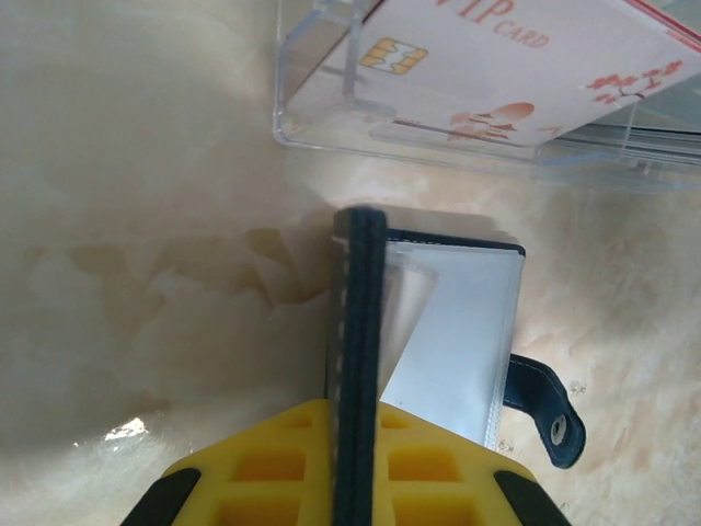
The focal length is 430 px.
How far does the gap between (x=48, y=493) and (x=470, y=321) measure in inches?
4.52

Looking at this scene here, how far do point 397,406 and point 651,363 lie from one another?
0.680ft

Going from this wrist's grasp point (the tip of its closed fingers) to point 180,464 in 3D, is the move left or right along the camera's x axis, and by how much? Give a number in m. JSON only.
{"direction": "left", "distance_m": 0.026}

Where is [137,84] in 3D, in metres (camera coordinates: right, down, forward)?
(-0.041, -0.036, 0.086)

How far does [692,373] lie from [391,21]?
1.089 feet

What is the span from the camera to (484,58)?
86 mm

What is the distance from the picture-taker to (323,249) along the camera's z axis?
11.6 centimetres

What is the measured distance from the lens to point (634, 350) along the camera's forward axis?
0.762 ft

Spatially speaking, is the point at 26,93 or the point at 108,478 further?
the point at 108,478

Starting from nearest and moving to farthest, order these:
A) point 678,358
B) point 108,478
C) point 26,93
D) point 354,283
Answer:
point 354,283 → point 26,93 → point 108,478 → point 678,358

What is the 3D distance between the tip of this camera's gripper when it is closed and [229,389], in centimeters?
3.4

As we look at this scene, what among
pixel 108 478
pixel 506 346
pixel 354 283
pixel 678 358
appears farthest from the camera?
pixel 678 358

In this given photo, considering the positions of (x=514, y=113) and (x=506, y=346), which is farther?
(x=506, y=346)

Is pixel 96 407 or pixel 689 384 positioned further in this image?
pixel 689 384

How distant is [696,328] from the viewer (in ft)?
0.898

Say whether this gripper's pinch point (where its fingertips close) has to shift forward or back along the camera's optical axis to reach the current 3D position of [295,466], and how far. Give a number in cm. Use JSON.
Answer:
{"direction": "back", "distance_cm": 2.3}

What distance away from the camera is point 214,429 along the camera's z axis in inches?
4.32

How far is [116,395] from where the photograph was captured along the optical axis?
0.095m

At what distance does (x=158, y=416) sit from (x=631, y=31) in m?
0.131

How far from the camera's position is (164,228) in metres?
0.094

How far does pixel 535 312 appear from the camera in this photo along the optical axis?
0.573 ft

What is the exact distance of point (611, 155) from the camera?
5.18 inches

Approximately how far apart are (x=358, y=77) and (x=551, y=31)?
3.7 centimetres

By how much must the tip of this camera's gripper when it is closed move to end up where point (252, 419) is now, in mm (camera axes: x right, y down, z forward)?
(-25, 7, 21)

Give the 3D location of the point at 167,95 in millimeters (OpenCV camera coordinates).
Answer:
(-37, -35, 89)

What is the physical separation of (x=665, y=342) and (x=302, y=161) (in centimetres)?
25.8

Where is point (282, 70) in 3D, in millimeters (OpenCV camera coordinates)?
(-14, -46, 100)
